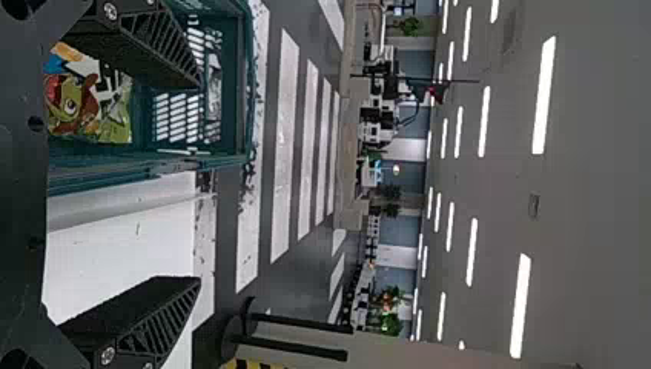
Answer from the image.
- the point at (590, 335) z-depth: 2542 mm
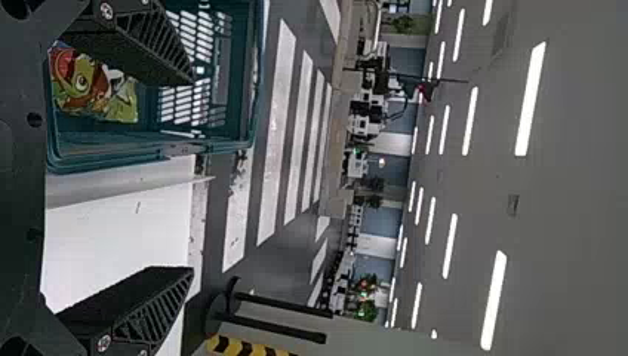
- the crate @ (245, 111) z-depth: 430 mm
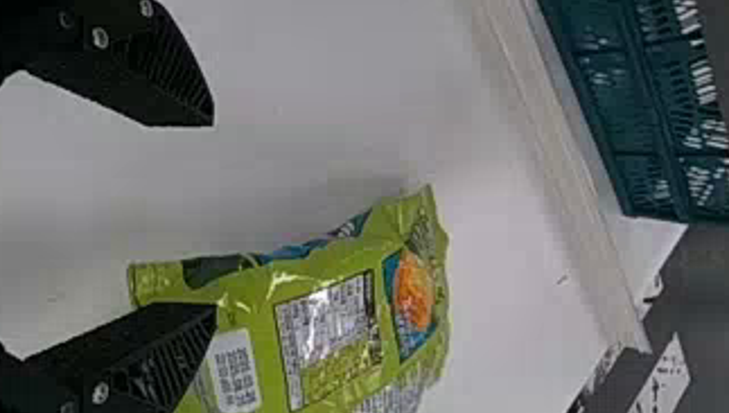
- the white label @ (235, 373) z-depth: 245 mm
